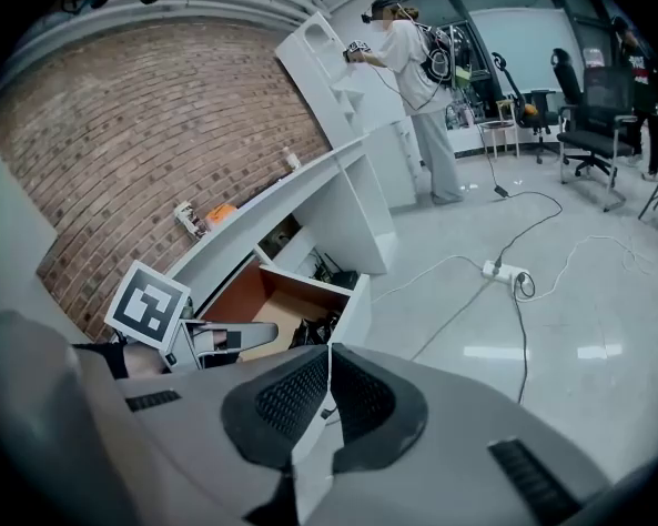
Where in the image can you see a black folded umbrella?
[313,332]

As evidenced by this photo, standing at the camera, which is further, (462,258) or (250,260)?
(462,258)

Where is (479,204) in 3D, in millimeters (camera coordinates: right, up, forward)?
(1123, 436, 958)

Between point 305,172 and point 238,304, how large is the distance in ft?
1.429

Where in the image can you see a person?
[418, 77]

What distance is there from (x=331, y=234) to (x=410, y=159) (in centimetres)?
113.2

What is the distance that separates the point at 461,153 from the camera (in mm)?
1664

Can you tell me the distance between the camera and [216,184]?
2.456 feet

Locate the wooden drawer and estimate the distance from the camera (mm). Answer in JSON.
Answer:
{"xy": [265, 300], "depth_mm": 441}

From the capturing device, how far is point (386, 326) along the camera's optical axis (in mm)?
739

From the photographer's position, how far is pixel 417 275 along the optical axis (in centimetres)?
85.1

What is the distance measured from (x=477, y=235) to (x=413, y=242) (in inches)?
16.15

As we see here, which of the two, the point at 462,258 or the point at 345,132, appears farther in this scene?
the point at 345,132

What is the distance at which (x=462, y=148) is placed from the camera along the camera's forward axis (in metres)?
1.613

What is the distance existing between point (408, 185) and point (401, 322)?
119.0cm

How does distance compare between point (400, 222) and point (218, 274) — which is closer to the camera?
point (218, 274)

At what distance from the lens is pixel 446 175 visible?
101.6 centimetres

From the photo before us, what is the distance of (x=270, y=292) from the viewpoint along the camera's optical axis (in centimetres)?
44.8

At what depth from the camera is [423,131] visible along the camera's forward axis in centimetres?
90.0

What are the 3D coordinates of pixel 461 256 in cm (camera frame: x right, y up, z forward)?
(72.2, 3.3, 77.6)
